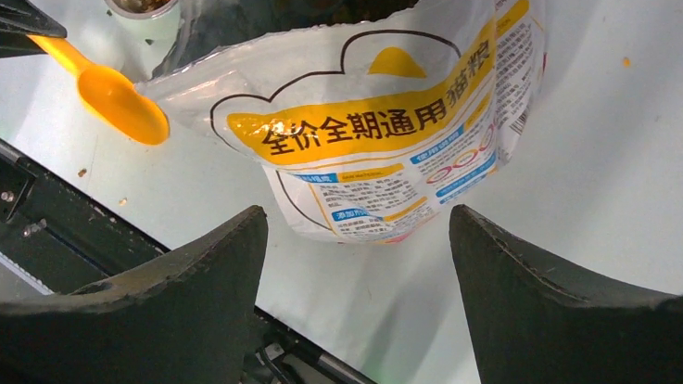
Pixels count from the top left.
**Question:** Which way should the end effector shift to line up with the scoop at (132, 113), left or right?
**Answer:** left

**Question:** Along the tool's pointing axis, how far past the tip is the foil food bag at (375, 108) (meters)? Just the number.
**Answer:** 0.059

